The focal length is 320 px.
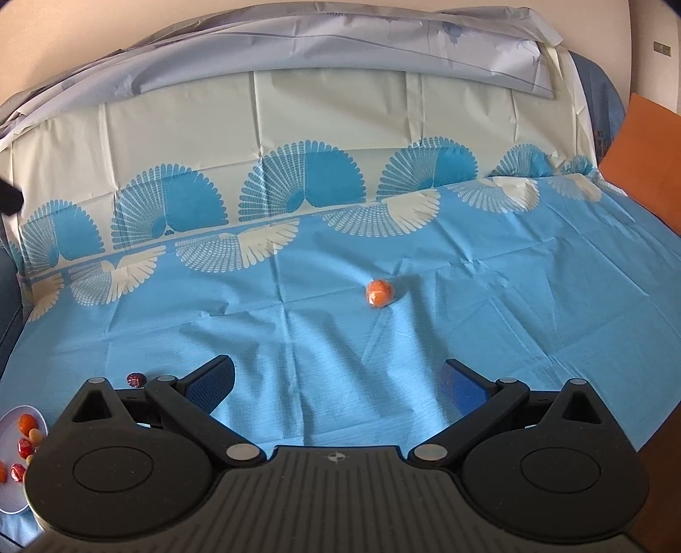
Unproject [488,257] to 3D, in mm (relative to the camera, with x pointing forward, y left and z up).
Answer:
(516, -264, 48)

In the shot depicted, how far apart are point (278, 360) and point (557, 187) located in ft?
2.664

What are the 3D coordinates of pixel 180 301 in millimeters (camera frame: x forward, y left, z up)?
(497, 270, -28)

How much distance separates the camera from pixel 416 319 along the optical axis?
425mm

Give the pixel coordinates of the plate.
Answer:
(13,430)

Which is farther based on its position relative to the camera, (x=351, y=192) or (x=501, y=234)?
(x=351, y=192)

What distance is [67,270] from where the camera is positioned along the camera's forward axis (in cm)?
56.0

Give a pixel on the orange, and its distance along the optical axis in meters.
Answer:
(379, 292), 0.441 meters

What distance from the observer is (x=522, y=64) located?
57.0cm

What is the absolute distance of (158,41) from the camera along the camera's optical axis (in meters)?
0.457

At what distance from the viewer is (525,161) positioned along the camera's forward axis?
2.337 ft

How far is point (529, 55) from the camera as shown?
0.559 metres

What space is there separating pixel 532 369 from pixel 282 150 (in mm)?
583

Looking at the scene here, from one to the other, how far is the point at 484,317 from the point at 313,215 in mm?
393

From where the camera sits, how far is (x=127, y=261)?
0.591 meters

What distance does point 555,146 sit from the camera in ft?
2.362

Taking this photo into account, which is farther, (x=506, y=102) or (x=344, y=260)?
(x=506, y=102)

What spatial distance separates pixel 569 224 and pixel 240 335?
0.705 metres

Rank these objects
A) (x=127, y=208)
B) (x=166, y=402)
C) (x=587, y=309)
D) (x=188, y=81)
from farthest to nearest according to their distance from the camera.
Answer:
(x=127, y=208)
(x=188, y=81)
(x=587, y=309)
(x=166, y=402)
